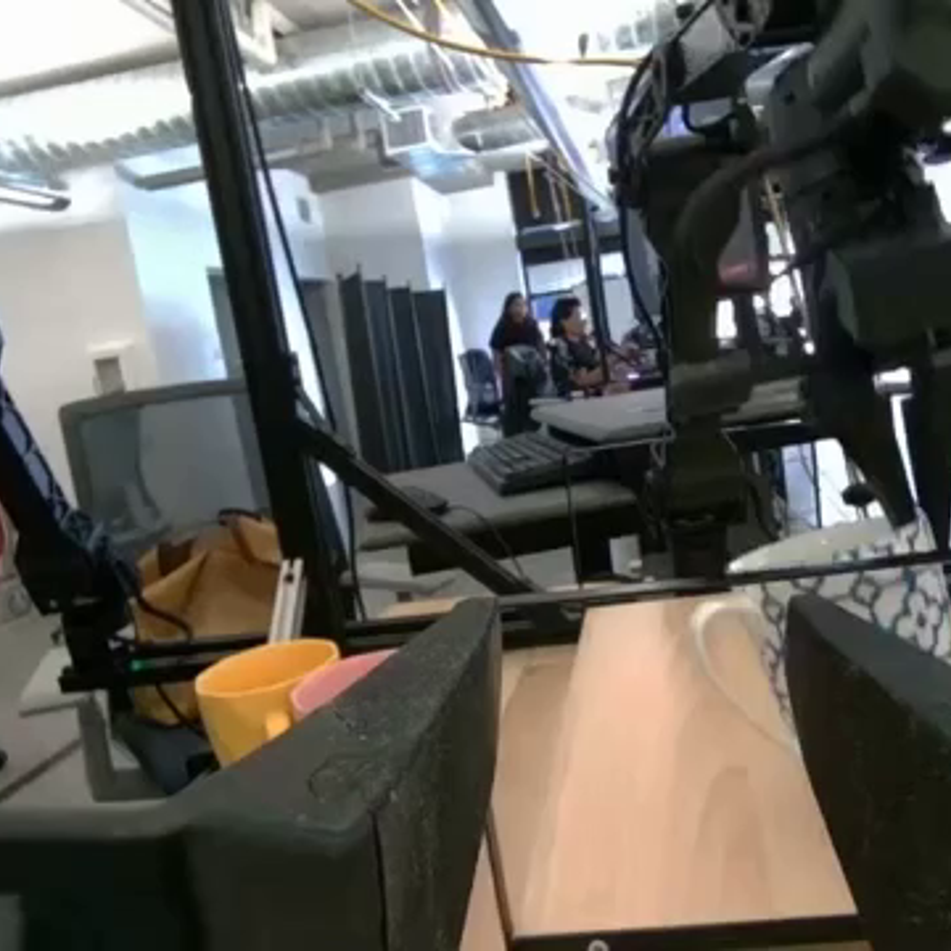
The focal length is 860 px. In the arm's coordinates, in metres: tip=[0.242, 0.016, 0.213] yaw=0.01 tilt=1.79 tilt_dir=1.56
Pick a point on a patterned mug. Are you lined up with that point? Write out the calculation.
Patterned mug: pixel (899, 595)
Where the gripper would land if lowered straight down: below the image
Offset right in the image ≈ 0.098 m
Offset up in the image ≈ 0.187 m
Image right, in the arm's axes = (cos(yaw), sin(yaw)) = (cos(0.01), sin(0.01)) = (1.000, 0.010)
Image up, in the arm's axes = (-sin(yaw), cos(yaw)) = (-0.010, 1.000)
Move = offset right × image right + offset up × image up = 0.098 × (1.000, 0.010) + 0.187 × (-0.010, 1.000) = (0.096, 0.188) m
Goal = tip + move = (0.242, 0.016) + (0.096, 0.188) = (0.338, 0.204) m
Length of the move = √(0.096² + 0.188²) = 0.211 m
Lined up (within 0.02 m)? 0.211 ≥ 0.02, so no
